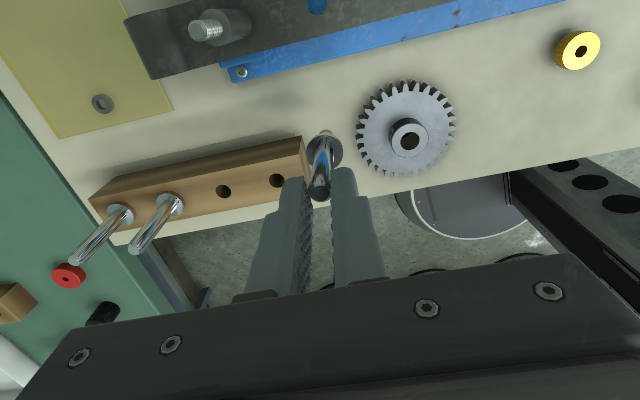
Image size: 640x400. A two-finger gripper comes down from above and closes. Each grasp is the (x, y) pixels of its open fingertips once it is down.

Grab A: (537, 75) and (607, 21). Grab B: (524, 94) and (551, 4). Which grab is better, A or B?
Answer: A

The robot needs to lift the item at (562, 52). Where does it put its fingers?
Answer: [[554, 81], [587, 15]]

